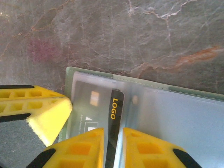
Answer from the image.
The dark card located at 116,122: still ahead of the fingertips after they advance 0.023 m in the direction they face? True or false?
False.
